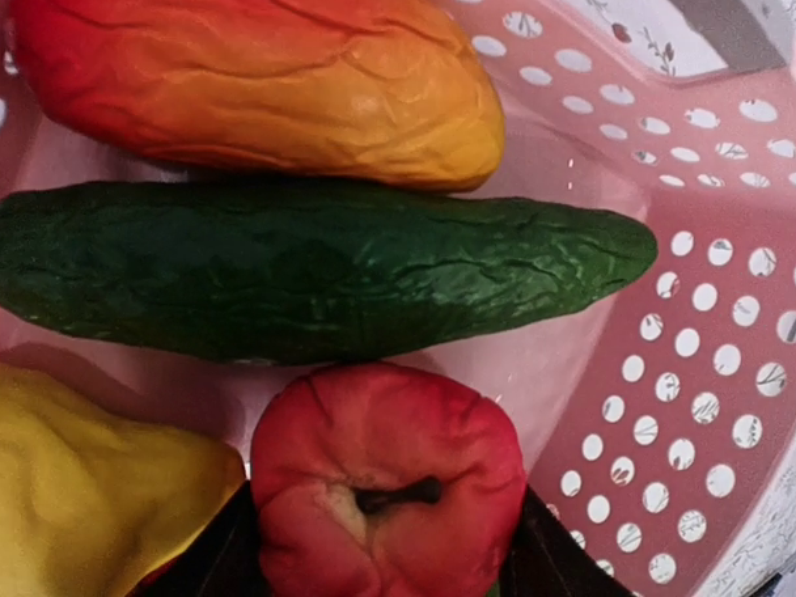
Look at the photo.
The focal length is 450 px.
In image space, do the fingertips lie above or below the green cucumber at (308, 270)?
below

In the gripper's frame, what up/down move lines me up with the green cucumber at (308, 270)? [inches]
2.1 up

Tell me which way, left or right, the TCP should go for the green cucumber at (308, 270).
left

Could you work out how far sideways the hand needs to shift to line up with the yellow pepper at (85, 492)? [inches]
2.3 to the left

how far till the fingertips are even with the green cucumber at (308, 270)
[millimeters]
9

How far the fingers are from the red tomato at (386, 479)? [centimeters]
2.2

